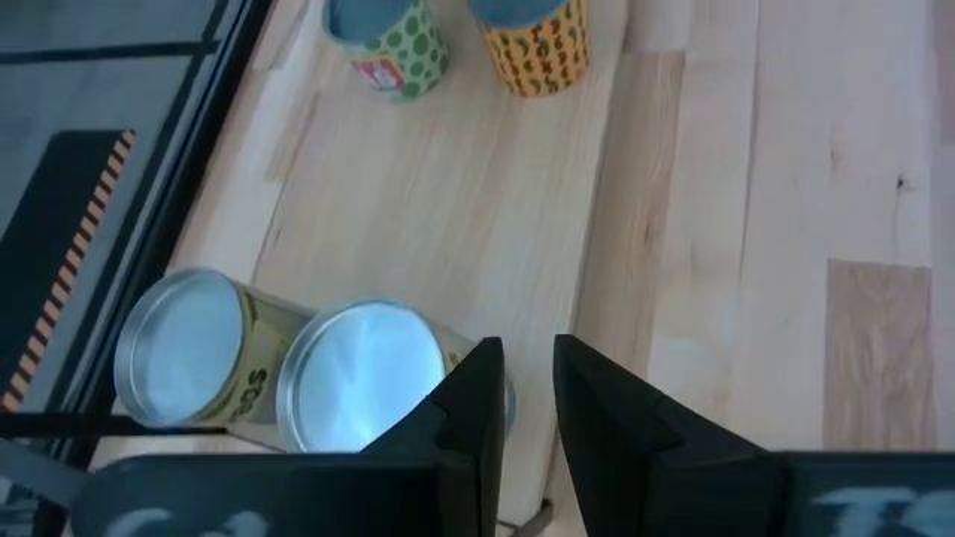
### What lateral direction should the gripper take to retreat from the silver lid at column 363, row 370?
right

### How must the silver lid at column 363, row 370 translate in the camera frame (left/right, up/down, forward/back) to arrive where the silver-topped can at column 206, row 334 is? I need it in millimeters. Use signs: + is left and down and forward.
(73, -10, 26)

